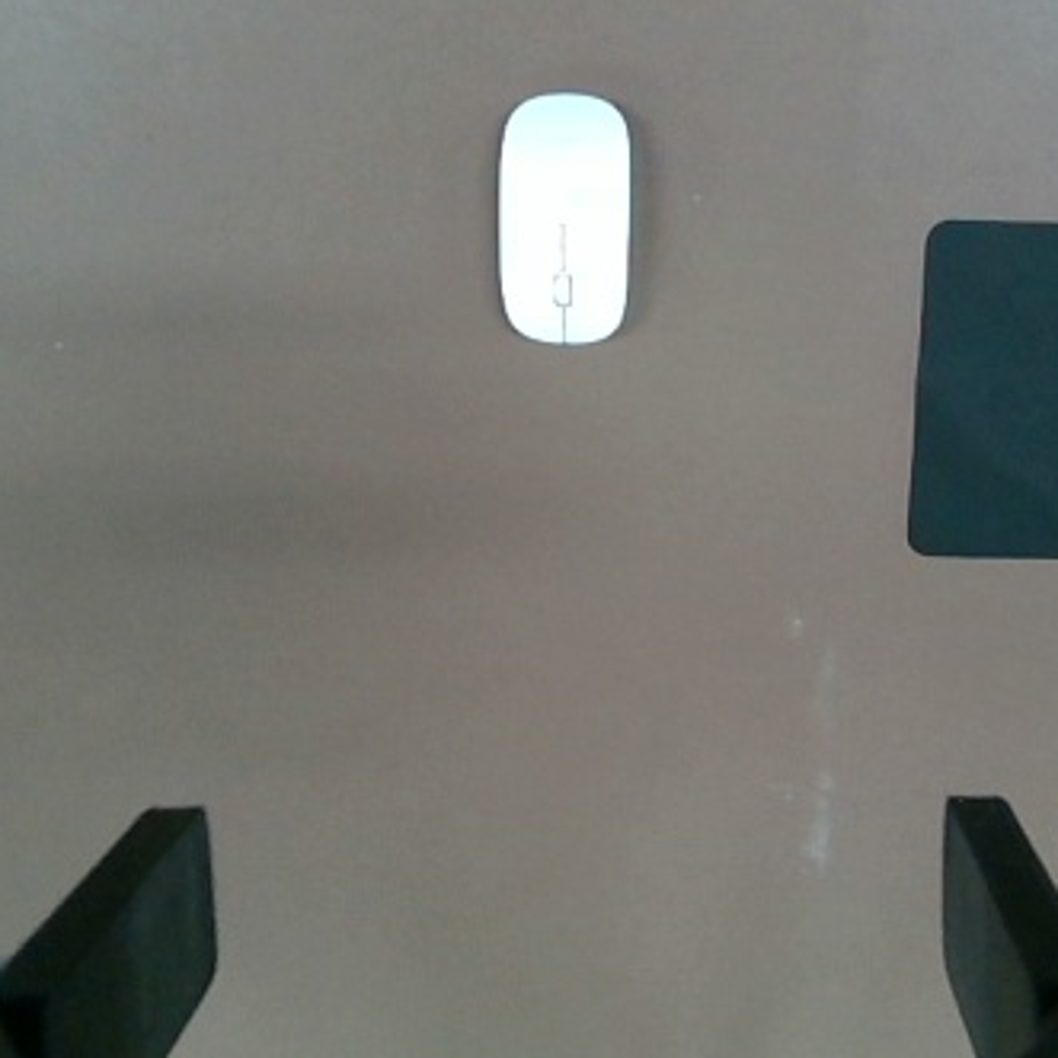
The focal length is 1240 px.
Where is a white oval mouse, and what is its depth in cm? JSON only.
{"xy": [564, 212], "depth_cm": 55.4}
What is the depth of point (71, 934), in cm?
12.0
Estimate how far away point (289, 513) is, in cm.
59.5
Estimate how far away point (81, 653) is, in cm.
61.0
